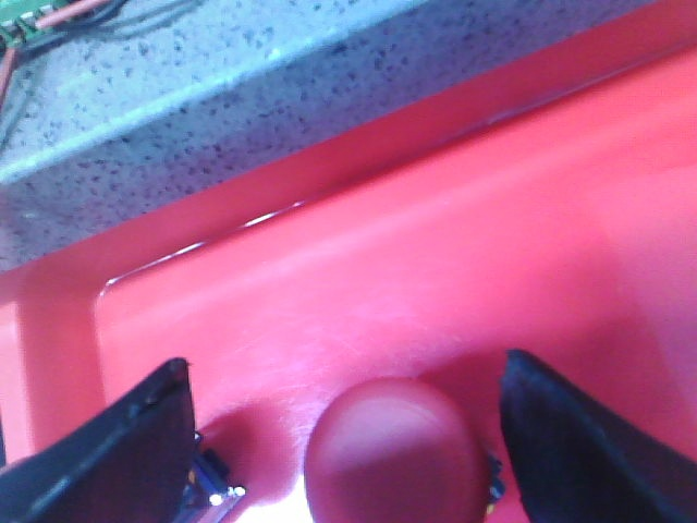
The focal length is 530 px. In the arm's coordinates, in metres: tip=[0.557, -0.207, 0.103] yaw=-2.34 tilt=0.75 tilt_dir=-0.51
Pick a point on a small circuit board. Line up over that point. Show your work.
Small circuit board: pixel (20, 35)
Spot straight below the gripper: (358, 396)
Offset right in the image ≈ -0.074 m
Offset up in the image ≈ 0.085 m
Image right, in the arm's axes = (cos(yaw), sin(yaw)) = (cos(-2.34), sin(-2.34)) = (-0.696, -0.718)
Image up, in the arm's axes = (-sin(yaw), cos(yaw)) = (0.718, -0.696)
Move = offset right * image right + offset up * image up = -0.074 * (-0.696, -0.718) + 0.085 * (0.718, -0.696) = (0.113, -0.006) m
New position = tip + move = (0.557, -0.207) + (0.113, -0.006) = (0.670, -0.213) m
Length of the move = sqrt(0.113^2 + (-0.006)^2) = 0.113 m
Lined up already (within 0.02 m)? 0.113 >= 0.02, so no
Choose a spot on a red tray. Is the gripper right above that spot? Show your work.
Red tray: pixel (538, 233)
Spot straight below the gripper: (358, 396)
Offset right in the image ≈ 0.050 m
Offset up in the image ≈ 0.060 m
Image right, in the arm's axes = (cos(yaw), sin(yaw)) = (cos(-2.34), sin(-2.34)) = (-0.696, -0.718)
Image up, in the arm's axes = (-sin(yaw), cos(yaw)) = (0.718, -0.696)
Move = offset right * image right + offset up * image up = 0.050 * (-0.696, -0.718) + 0.060 * (0.718, -0.696) = (0.008, -0.078) m
New position = tip + move = (0.557, -0.207) + (0.008, -0.078) = (0.565, -0.285) m
Length of the move = sqrt(0.008^2 + (-0.078)^2) = 0.078 m
Lined up (within 0.02 m)? 0.078 >= 0.02, so no
